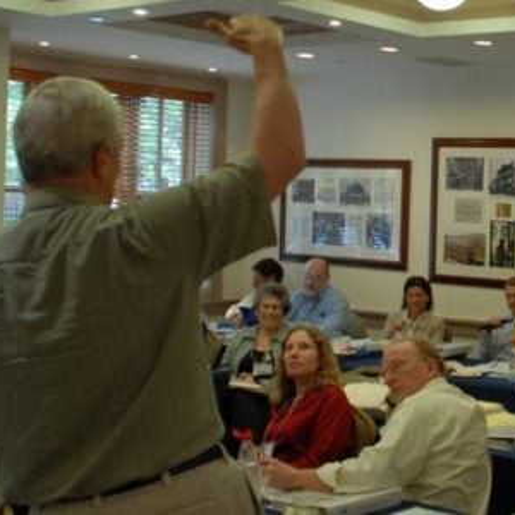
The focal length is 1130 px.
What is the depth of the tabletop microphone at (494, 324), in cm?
788.1
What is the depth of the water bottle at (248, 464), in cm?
384.8
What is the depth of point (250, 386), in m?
6.320
